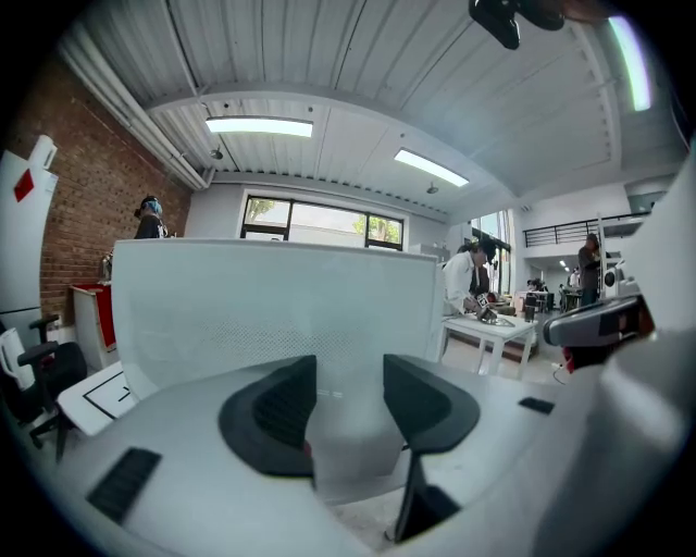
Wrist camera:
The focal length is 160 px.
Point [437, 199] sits three hundred nineteen centimetres from the camera.
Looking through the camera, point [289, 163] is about two hundred thirty-two centimetres away.
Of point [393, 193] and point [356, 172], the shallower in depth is point [356, 172].
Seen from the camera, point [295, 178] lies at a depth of two hundred seventy-one centimetres.
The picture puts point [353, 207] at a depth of three hundred thirty-two centimetres.
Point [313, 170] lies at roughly two hundred fifty-three centimetres from the camera.
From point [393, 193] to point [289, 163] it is two hundred eight centimetres.
